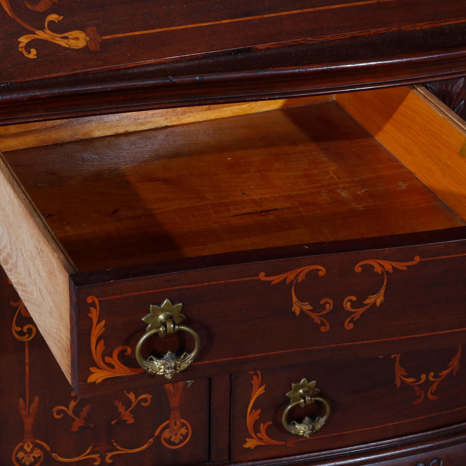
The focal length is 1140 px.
Side to side, the width of the brass hardware at pixel column 163, row 328 is about 6 cm.
Going straight from the brass hardware at pixel column 163, row 328 to the bowfront drawer front at pixel column 331, row 301 covers 16 cm.
